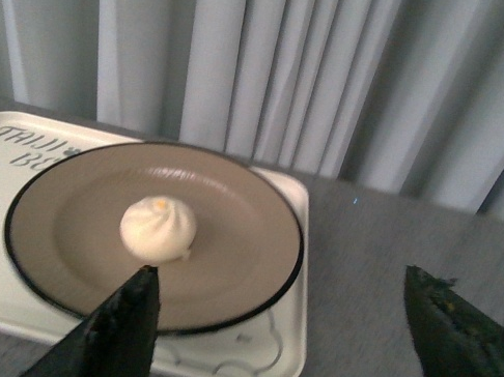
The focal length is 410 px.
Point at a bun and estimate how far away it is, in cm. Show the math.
Pixel: (159, 227)
Edges: (122, 219), (193, 241)
Size in the image = sqrt((193 - 122)**2 + (241 - 219)**2) = 74 px
True size ~ 5.7 cm
Distance = focal length * true size / size in the image = 410 * 5.7 / 74 = 31.6 cm
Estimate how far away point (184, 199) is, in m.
0.398
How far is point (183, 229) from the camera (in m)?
0.319
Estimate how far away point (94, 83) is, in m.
0.550
